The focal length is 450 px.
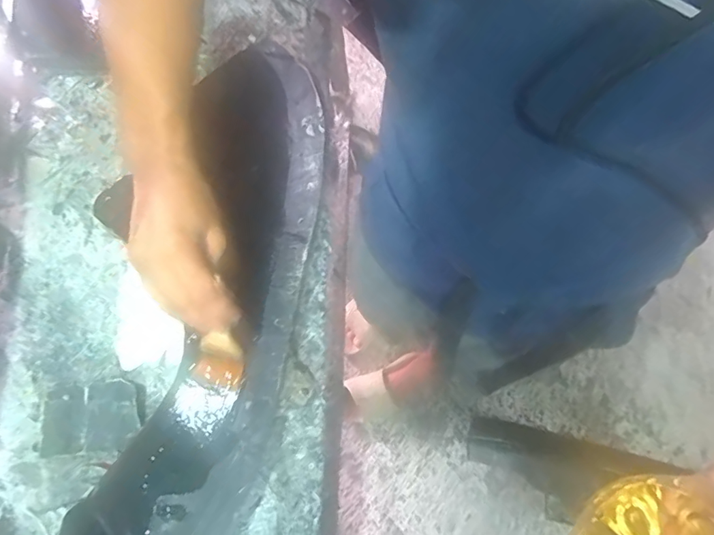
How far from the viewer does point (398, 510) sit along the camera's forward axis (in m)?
1.113

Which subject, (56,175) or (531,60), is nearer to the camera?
(531,60)

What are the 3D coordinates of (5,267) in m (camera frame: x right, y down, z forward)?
(-0.417, 0.000, 0.528)

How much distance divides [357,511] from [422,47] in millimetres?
1116

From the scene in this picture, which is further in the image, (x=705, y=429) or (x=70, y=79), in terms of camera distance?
(x=705, y=429)

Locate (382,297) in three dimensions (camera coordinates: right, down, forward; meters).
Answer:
(0.036, 0.042, 0.630)

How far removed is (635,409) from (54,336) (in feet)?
4.393

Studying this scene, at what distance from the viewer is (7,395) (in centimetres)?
49.2

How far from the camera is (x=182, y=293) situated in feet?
1.133

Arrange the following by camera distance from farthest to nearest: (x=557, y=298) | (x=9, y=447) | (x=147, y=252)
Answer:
1. (x=9, y=447)
2. (x=557, y=298)
3. (x=147, y=252)

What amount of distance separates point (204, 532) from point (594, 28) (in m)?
0.471

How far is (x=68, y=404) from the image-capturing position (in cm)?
47.8

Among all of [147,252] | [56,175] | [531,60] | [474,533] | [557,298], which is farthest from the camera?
[474,533]

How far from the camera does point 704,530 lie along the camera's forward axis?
26.8 centimetres

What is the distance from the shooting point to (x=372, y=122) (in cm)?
143.7

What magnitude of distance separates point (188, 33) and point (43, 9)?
1.172 feet

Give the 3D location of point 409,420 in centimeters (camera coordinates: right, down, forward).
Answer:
(13.8, 40.6, 117.5)

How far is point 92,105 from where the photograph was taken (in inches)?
23.11

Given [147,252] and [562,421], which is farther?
[562,421]

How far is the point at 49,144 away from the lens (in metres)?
0.572

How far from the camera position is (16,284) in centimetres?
52.5

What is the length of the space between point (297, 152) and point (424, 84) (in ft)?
0.850

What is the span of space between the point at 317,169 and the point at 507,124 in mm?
277
